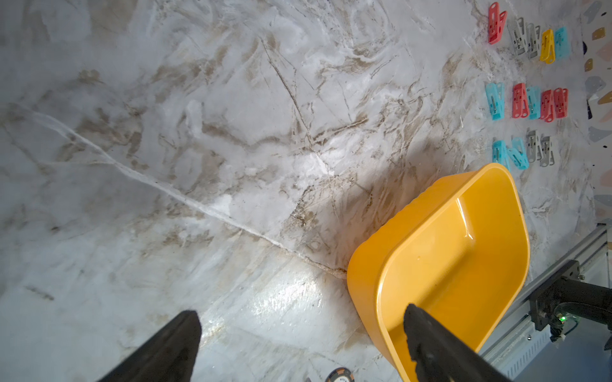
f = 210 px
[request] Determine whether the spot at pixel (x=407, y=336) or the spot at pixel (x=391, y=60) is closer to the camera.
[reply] The spot at pixel (x=407, y=336).
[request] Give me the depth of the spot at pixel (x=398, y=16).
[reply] Approximately 27.3 cm.
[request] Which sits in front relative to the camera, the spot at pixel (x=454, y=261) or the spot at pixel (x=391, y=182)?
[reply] The spot at pixel (x=391, y=182).
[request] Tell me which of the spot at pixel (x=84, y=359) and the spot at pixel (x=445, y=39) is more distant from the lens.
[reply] The spot at pixel (x=445, y=39).
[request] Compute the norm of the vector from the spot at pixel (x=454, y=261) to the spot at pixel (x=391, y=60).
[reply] Approximately 27.9 cm.
